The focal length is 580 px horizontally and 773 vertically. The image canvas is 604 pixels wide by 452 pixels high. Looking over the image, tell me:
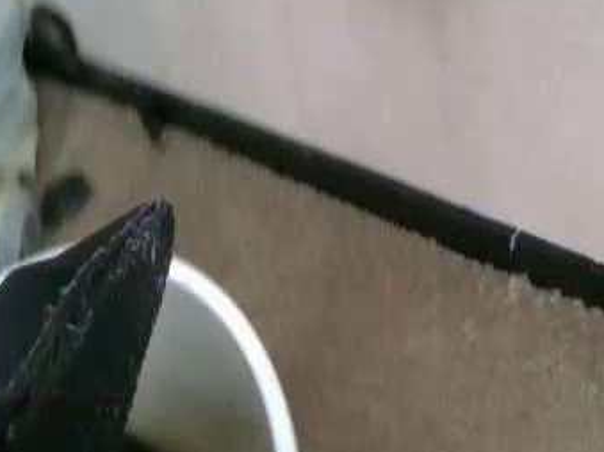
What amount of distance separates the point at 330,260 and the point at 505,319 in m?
0.194

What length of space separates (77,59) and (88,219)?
0.175 metres

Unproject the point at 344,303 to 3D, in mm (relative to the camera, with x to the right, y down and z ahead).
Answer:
(47, 62, 627)

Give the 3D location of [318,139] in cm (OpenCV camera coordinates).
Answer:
(1.9, -7.3, 64.8)

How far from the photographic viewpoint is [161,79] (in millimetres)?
734

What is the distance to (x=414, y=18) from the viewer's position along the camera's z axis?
0.475m

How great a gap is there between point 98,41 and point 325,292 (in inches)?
15.17

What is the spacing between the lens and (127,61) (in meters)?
0.752

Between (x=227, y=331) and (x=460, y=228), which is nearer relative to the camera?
(x=227, y=331)

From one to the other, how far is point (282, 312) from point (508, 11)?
0.335 metres

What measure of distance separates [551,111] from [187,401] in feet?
1.087

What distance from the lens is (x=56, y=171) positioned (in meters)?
0.775

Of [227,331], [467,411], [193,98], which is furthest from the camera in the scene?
[193,98]

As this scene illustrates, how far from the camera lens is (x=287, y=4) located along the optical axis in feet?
1.774

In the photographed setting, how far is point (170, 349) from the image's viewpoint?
0.394 metres

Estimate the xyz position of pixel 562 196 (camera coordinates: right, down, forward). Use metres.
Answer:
(0.238, -0.020, 0.513)

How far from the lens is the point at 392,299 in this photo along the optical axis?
619 mm

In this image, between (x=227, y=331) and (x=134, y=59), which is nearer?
(x=227, y=331)

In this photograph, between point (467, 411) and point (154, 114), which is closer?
point (467, 411)

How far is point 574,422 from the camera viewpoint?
1.743 feet

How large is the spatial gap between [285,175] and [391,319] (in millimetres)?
193

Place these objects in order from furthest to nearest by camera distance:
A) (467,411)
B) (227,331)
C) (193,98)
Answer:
(193,98) → (467,411) → (227,331)

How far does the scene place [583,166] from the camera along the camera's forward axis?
1.569 feet
